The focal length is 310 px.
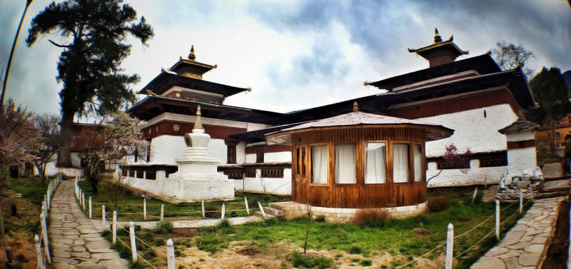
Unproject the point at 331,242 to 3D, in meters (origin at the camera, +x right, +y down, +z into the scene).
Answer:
(1.14, 2.68, 7.65)

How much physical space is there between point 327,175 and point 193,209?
6.65 metres

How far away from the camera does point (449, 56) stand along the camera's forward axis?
78.9 feet

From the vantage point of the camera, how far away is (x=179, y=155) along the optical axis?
23.4 metres

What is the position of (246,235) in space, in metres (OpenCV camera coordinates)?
(-1.11, 2.84, 8.71)

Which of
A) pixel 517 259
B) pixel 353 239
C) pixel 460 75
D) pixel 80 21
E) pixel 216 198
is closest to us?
pixel 517 259

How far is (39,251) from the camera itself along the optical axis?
193 inches

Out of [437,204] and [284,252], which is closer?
[284,252]

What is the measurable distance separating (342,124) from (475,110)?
477 inches

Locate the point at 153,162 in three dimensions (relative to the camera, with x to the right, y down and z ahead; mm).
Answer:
(-10371, 2190, 24203)

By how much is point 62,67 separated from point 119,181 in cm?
2513

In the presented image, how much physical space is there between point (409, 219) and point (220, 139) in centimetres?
1861

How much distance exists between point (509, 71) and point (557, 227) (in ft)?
36.9

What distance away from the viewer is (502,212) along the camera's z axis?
9594mm

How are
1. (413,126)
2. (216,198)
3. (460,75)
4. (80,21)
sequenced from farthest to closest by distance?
1. (80,21)
2. (460,75)
3. (216,198)
4. (413,126)

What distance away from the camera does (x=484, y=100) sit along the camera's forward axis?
57.6 ft

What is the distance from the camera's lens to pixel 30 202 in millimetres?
14023

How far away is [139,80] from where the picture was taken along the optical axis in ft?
105

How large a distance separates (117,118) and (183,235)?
21.0 m

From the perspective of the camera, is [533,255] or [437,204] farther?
[437,204]

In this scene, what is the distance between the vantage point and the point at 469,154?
51.9 ft

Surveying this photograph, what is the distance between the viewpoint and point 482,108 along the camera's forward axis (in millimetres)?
17547
